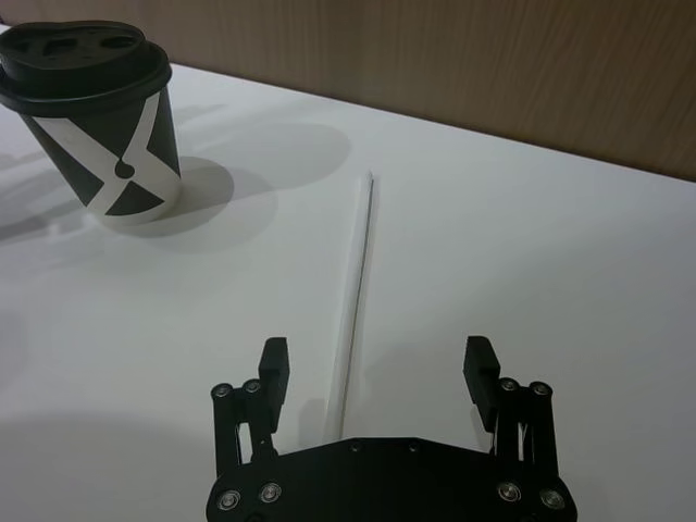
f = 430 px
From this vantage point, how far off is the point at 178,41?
45.1 centimetres.
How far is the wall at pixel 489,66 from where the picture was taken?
34.7 centimetres.
